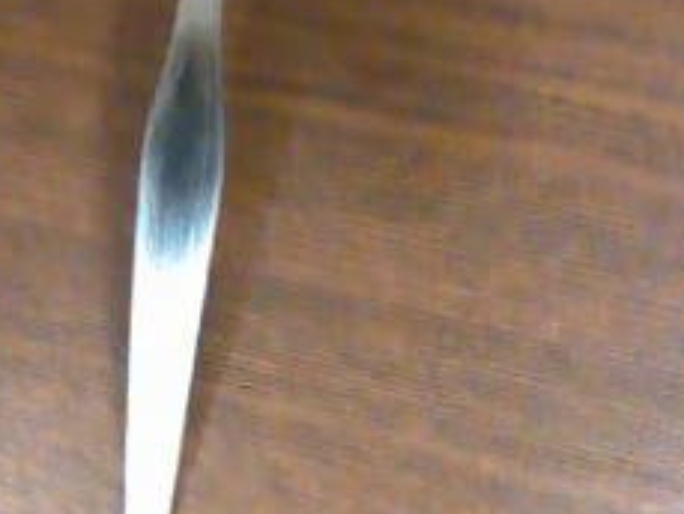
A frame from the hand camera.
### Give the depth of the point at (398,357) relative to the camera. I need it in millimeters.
141

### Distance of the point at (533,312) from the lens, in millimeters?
136

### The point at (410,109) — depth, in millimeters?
131

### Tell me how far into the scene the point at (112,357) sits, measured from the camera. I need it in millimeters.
147

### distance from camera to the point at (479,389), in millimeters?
140

